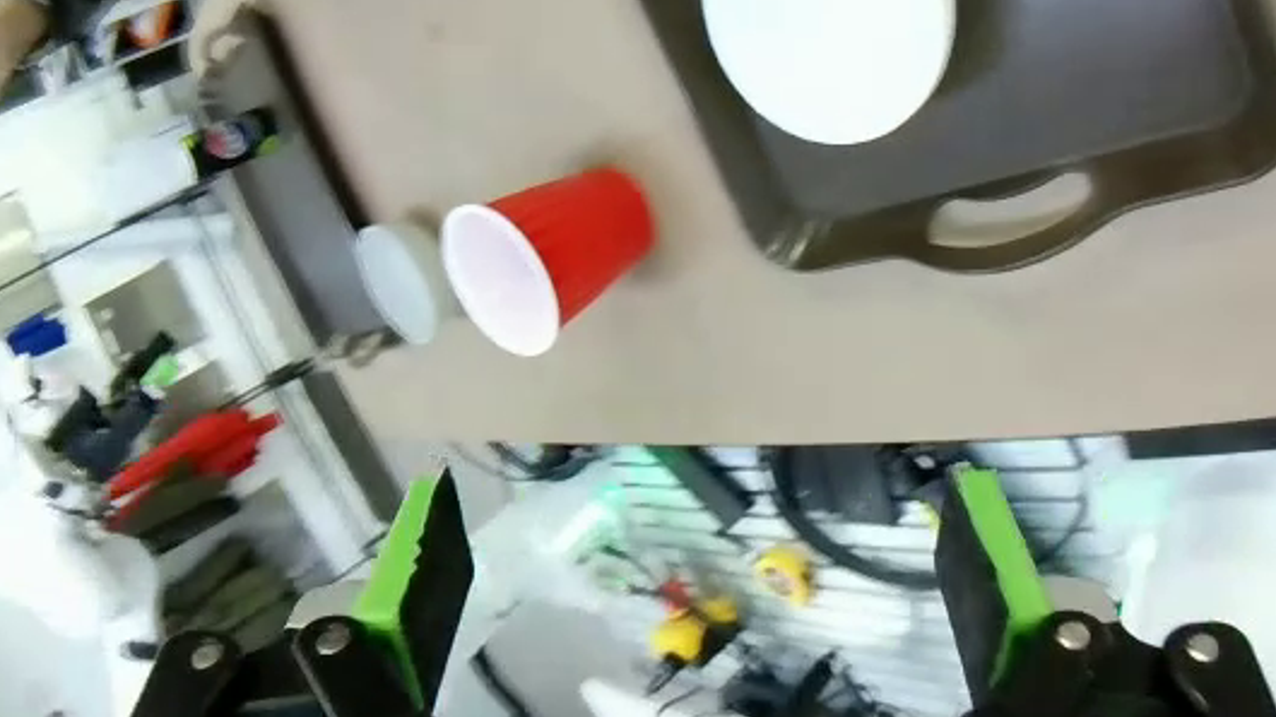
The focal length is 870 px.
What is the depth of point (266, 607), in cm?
331.7
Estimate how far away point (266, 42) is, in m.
0.788
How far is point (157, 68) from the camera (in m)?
2.859
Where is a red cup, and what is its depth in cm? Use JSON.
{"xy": [530, 256], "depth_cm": 47.4}
